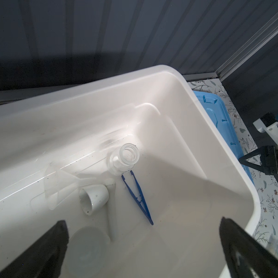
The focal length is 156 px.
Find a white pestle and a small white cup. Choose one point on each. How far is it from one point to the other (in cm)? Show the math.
White pestle: pixel (111, 216), depth ≈ 28.4 cm
Small white cup: pixel (94, 198), depth ≈ 24.7 cm
Gap across the image ≈ 4.8 cm
Depth gap = 28.4 − 24.7 = 3.7 cm
Distance = √(gap across the image² + depth gap²) = √(4.8² + 3.7²) = 6.1 cm
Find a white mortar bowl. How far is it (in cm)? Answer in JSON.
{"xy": [87, 245], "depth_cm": 25.6}
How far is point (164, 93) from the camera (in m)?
0.26
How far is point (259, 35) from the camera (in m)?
0.52
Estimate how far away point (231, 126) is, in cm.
50.5
